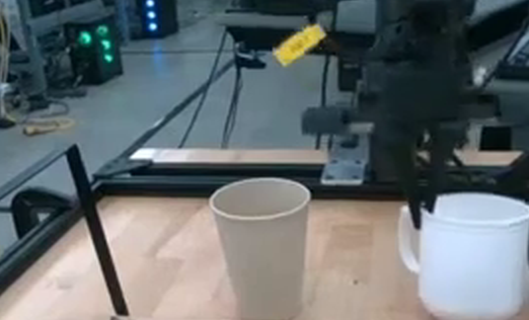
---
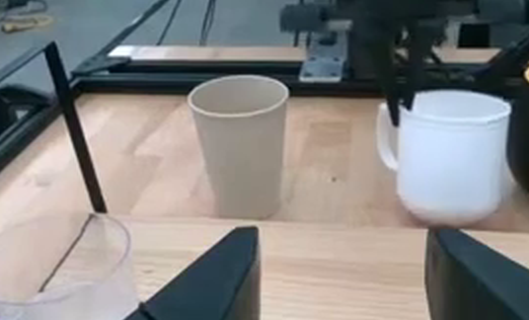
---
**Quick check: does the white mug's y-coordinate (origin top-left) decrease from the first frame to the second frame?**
Yes

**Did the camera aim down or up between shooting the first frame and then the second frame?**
Down

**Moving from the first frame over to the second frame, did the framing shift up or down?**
Down

